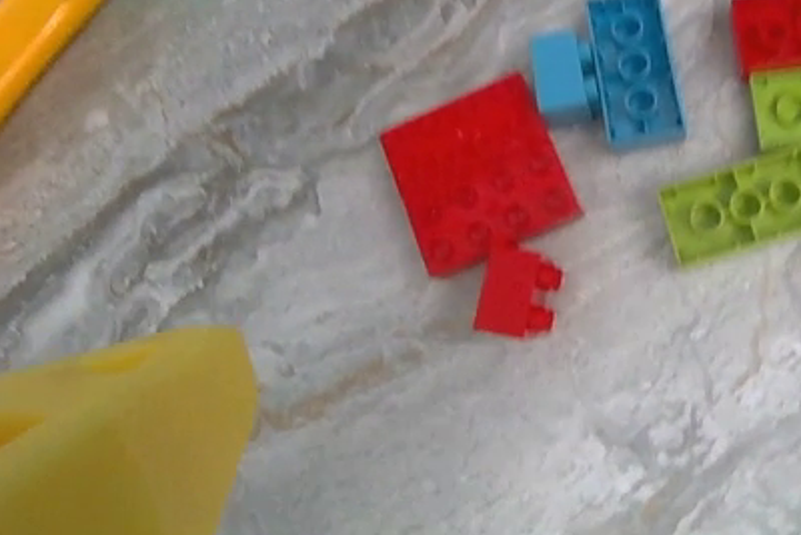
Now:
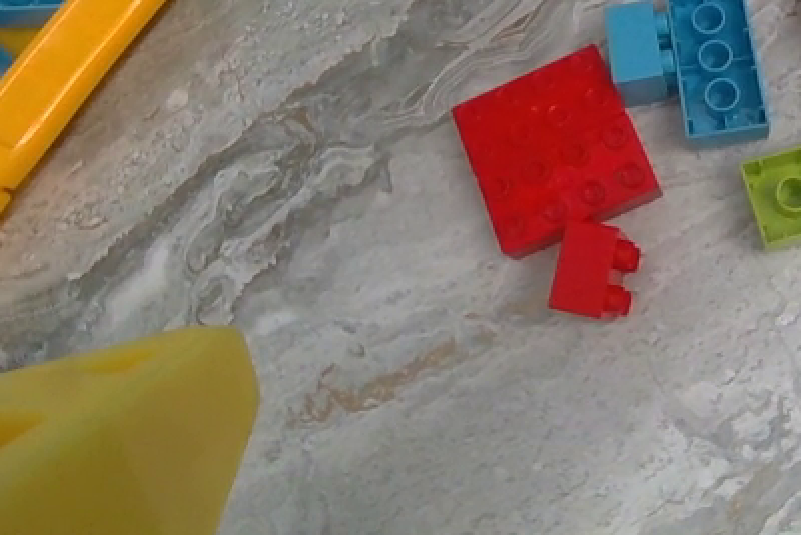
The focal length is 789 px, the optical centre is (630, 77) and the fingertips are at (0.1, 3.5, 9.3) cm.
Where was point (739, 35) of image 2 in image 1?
[657, 43]
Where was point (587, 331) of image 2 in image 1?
[511, 348]
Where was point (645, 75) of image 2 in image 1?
[569, 101]
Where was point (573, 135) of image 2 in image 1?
[498, 160]
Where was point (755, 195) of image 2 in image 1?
[671, 218]
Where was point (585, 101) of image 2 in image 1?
[511, 127]
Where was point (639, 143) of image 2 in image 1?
[562, 168]
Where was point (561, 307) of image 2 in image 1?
[486, 327]
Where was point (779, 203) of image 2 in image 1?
[693, 225]
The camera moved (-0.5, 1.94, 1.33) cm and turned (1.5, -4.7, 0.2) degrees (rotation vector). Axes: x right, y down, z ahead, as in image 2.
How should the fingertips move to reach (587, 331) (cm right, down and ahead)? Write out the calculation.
In image 1: (511, 348)
Lens distortion: small
With the camera's turn undone = (511, 348) rotated by (-1.5, 4.7, -0.2) degrees = (577, 369)
Parallax in y = 369 - 331 = 38 px
Pixels from centre = 369 - 77 = 292 px
Depth = (focal length * move down - pixels from centre * move ahead) / parallax = (789 * 1.94 - 292 * 1.33) / 38 = (1530.66 - 388.36) / 38 = 1142.3 / 38 = 30.1 cm
Right of the camera = (x - centre x) * depth / focal length = (587 - 630) * 30.1 / 789 = -1.6 cm
Down from the camera = (y - centre y) * depth / focal length = (331 - 77) * 30.1 / 789 = 9.7 cm
Offset = (right, down, depth) - fingertips = (-1.6, 9.7, 30.1) - (0.1, 3.5, 9.3) = (-1.7, 6.2, 20.8) cm
If I closed now, would that point be between the fingertips? no
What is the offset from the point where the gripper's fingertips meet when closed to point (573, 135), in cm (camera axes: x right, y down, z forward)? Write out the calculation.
In image 1: (498, 160)
Lens distortion: small
With the camera's turn undone = (498, 160) rotated by (-1.5, 4.7, -0.2) degrees = (564, 180)
Parallax in y = 180 - 135 = 45 px
Pixels from centre = 180 - 77 = 103 px
Depth = (focal length * move down - pixels from centre * move ahead) / parallax = (789 * 1.94 - 103 * 1.33) / 45 = (1530.66 - 136.99) / 45 = 1393.67 / 45 = 31.0 cm
Right of the camera = (x - centre x) * depth / focal length = (573 - 630) * 31.0 / 789 = -2.2 cm
Down from the camera = (y - centre y) * depth / focal length = (135 - 77) * 31.0 / 789 = 2.3 cm
Offset = (right, down, depth) - fingertips = (-2.2, 2.3, 31.0) - (0.1, 3.5, 9.3) = (-2.3, -1.2, 21.7) cm
If I closed now, would that point be between the fingertips? no
